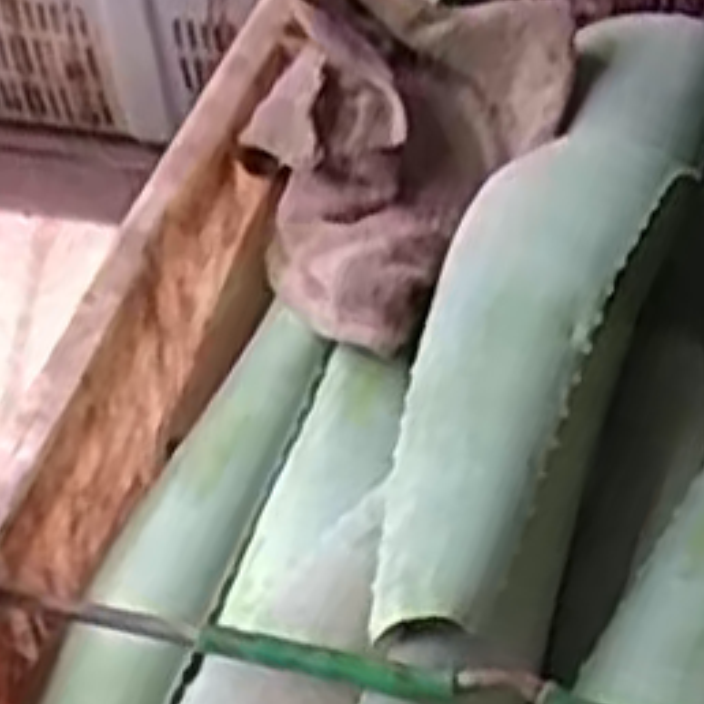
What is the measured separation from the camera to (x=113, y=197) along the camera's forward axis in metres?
1.512

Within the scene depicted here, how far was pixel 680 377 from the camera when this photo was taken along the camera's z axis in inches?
34.19

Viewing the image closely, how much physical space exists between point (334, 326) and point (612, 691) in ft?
0.817

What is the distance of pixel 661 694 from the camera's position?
0.663 metres

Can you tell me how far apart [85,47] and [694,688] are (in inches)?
37.10

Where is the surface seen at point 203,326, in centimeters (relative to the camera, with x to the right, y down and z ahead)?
(-8.2, -1.4, 93.6)

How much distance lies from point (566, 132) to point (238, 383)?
0.245m

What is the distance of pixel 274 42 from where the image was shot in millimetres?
954

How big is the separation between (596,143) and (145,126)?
65.3cm

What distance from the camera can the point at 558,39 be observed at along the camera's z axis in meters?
0.945

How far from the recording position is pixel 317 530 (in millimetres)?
713

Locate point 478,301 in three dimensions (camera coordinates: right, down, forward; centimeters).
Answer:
(5.9, -2.3, 77.7)

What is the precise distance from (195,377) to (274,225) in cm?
9.9

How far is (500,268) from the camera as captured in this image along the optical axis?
79.6cm

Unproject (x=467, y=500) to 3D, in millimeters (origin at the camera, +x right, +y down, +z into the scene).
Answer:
(48, 61, 680)

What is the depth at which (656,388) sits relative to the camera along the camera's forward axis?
33.91 inches

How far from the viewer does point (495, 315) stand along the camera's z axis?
77.4 centimetres

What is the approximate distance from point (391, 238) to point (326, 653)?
10.90 inches
